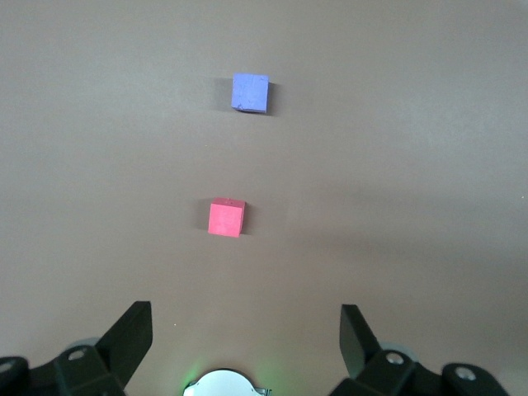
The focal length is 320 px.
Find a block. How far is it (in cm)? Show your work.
Pixel: (250, 87)
Edges: (248, 111), (251, 74)
Size in the image = √((251 − 248)² + (111 − 74)²) = 37 px
Actual size ≈ 6.3 cm
Distance = focal length × actual size ÷ size in the image = 320 × 6.3 ÷ 37 = 54.5 cm
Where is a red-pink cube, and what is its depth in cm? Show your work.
Pixel: (226, 216)
Edges: (209, 215), (243, 219)
Size in the image = √((243 − 209)² + (219 − 215)²) = 34 px
Actual size ≈ 6.4 cm
Distance = focal length × actual size ÷ size in the image = 320 × 6.4 ÷ 34 = 60.2 cm
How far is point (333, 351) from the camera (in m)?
0.716
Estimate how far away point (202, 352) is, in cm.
72.4
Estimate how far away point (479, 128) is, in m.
0.618
